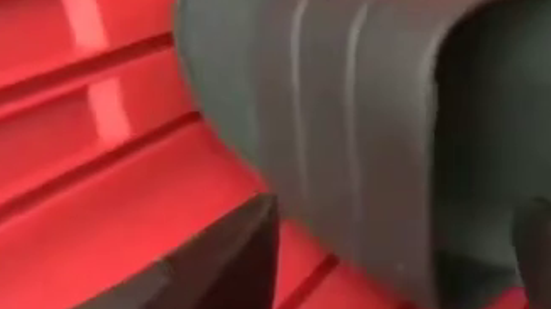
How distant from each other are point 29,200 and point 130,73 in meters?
0.047

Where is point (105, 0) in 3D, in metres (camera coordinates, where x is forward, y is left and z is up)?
(0.167, 0.050, 0.046)

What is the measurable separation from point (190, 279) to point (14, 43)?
10.6 centimetres

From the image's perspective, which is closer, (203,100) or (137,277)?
(137,277)

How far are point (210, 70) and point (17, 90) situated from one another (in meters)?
0.052

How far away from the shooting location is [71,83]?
0.162 meters

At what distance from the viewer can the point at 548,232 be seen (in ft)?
0.283

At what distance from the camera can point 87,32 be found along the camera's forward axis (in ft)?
0.539

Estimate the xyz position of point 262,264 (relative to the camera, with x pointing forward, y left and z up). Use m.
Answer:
(0.092, 0.002, -0.018)

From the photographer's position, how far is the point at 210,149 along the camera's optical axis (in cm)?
18.8

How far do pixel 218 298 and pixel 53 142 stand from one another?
0.347 feet

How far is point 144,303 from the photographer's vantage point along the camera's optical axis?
0.066m

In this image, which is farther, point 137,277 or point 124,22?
point 124,22

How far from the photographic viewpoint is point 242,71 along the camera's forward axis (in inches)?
6.21

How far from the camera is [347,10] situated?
123mm

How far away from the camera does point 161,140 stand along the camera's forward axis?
0.185 m
